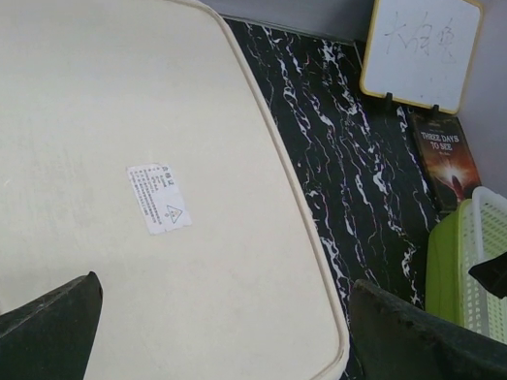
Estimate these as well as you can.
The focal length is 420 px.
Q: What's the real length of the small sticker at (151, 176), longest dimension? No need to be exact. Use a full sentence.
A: The physical length of the small sticker at (151, 176) comes to roughly 5 cm.
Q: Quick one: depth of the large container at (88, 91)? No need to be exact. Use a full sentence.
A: The z-distance from the camera to the large container at (88, 91) is 27 cm.
